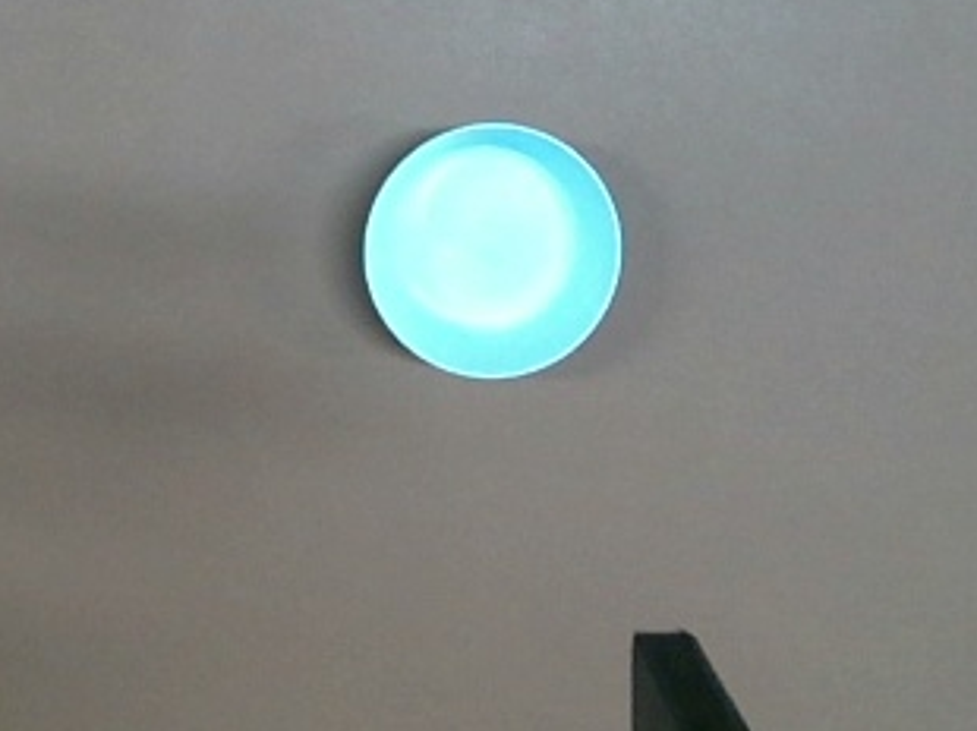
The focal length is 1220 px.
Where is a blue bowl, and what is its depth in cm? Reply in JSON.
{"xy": [493, 247], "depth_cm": 60.6}
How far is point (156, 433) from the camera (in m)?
0.63
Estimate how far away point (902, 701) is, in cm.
64.3
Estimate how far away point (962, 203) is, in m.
0.61
